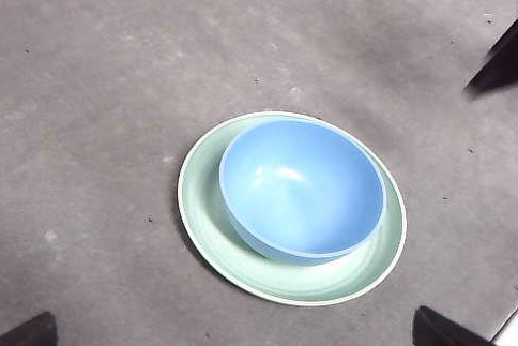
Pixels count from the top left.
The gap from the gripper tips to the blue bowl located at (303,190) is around 339 mm.
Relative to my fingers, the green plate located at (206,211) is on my left.
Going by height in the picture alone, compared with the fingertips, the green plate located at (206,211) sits higher.
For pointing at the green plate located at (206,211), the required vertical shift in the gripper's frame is down.
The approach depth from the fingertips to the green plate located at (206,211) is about 285 mm.
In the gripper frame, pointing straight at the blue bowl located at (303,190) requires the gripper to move down.
